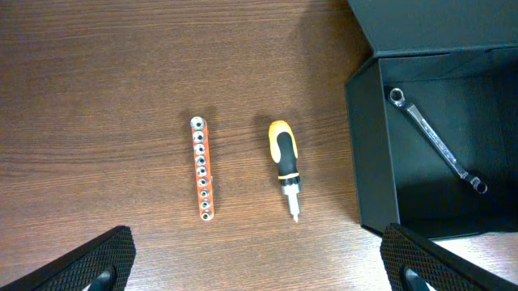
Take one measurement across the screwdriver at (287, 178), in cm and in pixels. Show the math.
Physical size ≈ 12.2 cm
Opposite edges: (278, 120), (295, 221)
Size in pixels = √((295 - 278)² + (221 - 120)²) = 102 px
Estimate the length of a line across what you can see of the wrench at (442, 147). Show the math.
Physical size ≈ 17.1 cm
Opposite edges: (390, 90), (484, 192)
Size in pixels = √((484 - 390)² + (192 - 90)²) = 139 px
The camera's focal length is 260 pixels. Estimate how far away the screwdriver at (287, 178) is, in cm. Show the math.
Depth = focal length · physical size / size in pixels = 260 · 12.2 / 102 = 31.1 cm
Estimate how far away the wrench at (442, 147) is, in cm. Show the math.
Depth = focal length · physical size / size in pixels = 260 · 17.1 / 139 = 32.0 cm
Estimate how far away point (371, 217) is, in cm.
29.3
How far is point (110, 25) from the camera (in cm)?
33.2
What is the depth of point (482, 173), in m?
0.33
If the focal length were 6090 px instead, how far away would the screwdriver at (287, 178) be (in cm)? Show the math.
Depth = focal length · physical size / size in pixels = 6090 · 12.2 / 102 = 728.4 cm
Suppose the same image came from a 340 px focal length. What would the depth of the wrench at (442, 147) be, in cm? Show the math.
Depth = focal length · physical size / size in pixels = 340 · 17.1 / 139 = 41.8 cm
